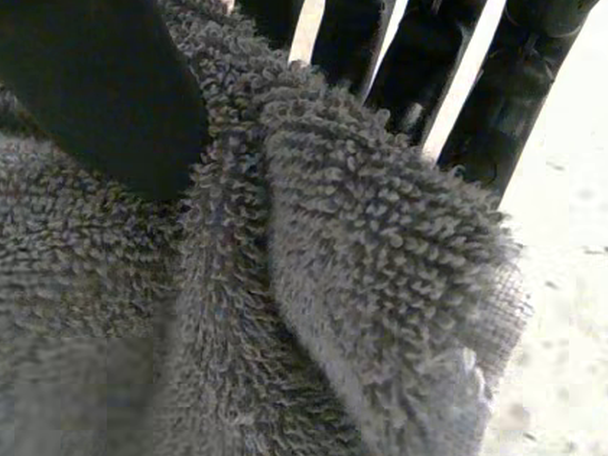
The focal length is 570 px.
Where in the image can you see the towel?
(306, 251)

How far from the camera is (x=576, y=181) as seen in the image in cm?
56.5

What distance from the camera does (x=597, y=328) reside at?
509 mm

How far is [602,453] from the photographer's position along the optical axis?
472 mm

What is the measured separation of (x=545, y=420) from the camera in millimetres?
491

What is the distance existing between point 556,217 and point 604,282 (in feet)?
0.242

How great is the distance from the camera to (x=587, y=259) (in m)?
0.535

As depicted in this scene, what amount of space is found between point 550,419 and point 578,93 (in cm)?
33.4

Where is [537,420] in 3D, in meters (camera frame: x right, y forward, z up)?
(0.199, 0.492, -0.165)

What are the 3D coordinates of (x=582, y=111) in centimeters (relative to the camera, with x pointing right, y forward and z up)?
(28.8, 59.2, 12.0)

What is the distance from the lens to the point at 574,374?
500 mm

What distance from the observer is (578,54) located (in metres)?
0.621

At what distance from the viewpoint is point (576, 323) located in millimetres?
515

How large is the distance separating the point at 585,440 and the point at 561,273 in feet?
0.479
